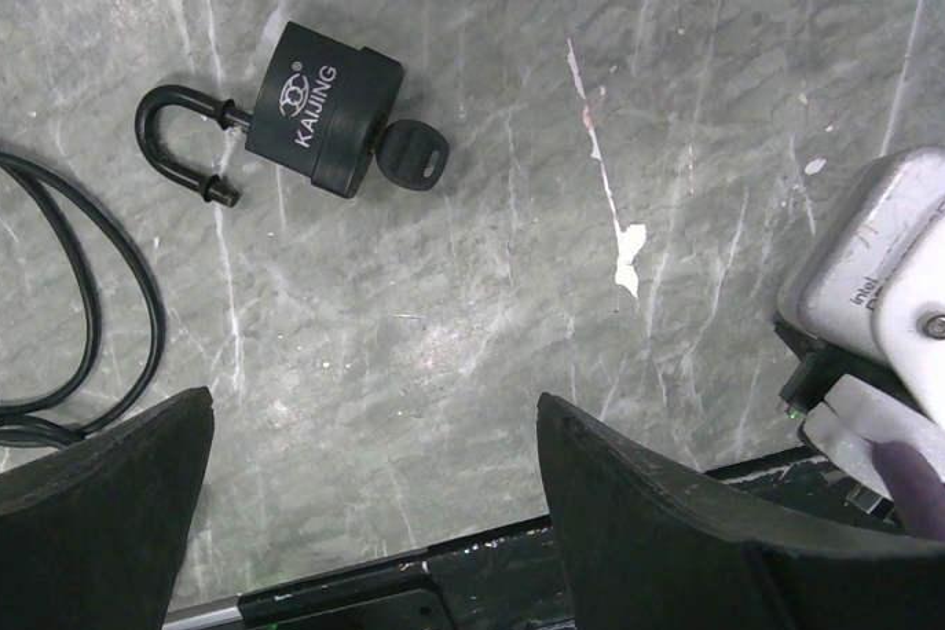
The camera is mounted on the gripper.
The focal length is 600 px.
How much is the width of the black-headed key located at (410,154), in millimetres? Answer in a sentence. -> The black-headed key located at (410,154) measures 28 mm across.
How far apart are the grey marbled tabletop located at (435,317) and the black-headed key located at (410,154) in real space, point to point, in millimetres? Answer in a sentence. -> Going straight from the grey marbled tabletop located at (435,317) to the black-headed key located at (410,154) covers 79 mm.
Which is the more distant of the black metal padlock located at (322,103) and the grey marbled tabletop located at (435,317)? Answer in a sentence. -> Of the black metal padlock located at (322,103) and the grey marbled tabletop located at (435,317), the more distant from the viewpoint is the grey marbled tabletop.
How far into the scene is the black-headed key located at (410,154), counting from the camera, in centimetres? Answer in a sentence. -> The z-distance from the camera to the black-headed key located at (410,154) is 24 cm.
